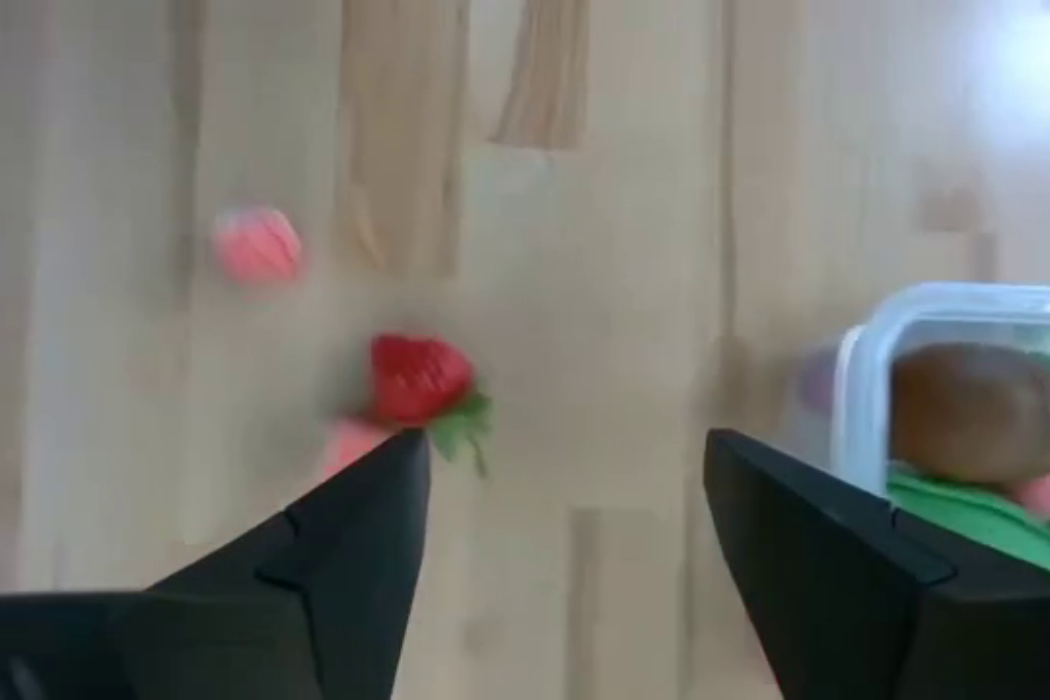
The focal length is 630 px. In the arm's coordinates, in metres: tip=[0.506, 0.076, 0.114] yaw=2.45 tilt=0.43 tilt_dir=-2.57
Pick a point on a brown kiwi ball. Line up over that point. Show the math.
Brown kiwi ball: at (986, 411)
Going straight down, the gripper lands at: (513, 421)
Error right in the picture ~ 0.154 m
Error up in the picture ~ 0.004 m
Picture right, in the arm's axes = (cos(yaw), sin(yaw)) = (cos(2.45), sin(2.45)) = (-0.770, 0.638)
Picture up, in the arm's axes = (-sin(yaw), cos(yaw)) = (-0.638, -0.770)
Move = error right * picture right + error up * picture up = 0.154 * (-0.770, 0.638) + 0.004 * (-0.638, -0.770) = (-0.121, 0.095) m
New position = tip + move = (0.506, 0.076) + (-0.121, 0.095) = (0.385, 0.171) m
Distance to move = sqrt((-0.121)**2 + 0.095**2) = 0.154 m
Already lined up (within 0.02 m)? 0.154 >= 0.02, so no
